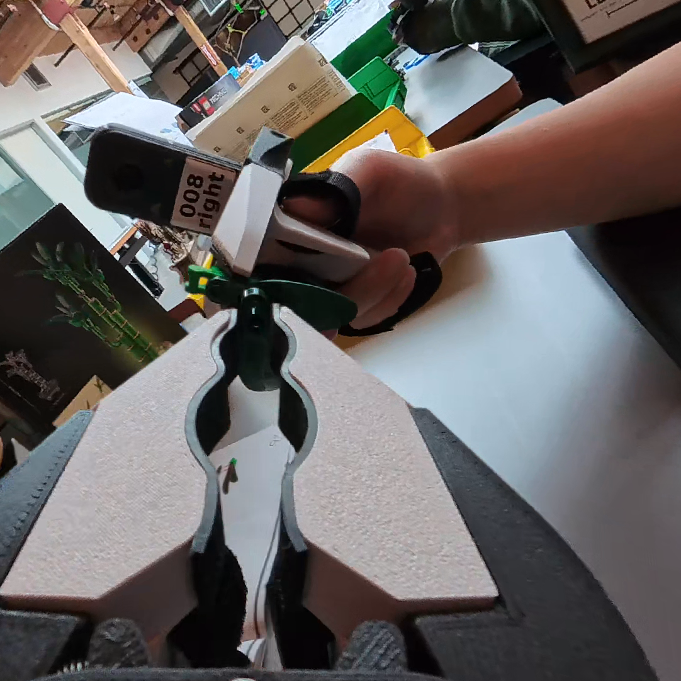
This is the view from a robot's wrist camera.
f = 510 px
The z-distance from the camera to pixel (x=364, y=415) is 3.7 inches.
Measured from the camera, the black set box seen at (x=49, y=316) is 18.0 inches away.
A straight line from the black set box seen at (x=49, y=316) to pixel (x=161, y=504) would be 18.4 inches long.
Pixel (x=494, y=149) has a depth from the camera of 11.6 inches.
